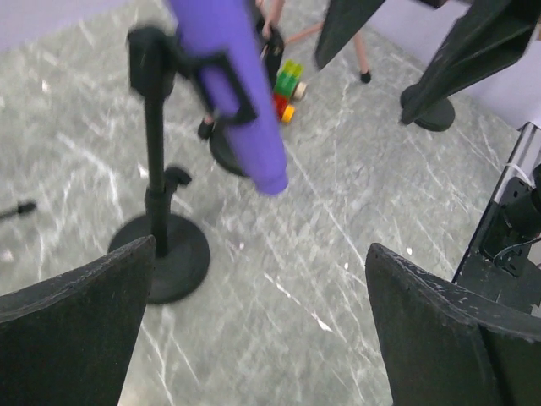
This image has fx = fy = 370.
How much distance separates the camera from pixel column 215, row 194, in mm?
Around 496 millimetres.

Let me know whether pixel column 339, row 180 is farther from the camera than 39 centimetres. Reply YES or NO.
YES.

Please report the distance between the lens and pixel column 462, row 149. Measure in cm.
Around 66.5 centimetres.

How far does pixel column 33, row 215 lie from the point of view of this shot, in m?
Around 0.424 metres.

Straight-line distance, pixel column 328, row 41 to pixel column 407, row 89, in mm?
Around 522 millimetres.

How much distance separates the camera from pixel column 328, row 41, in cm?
Around 24.3 centimetres.

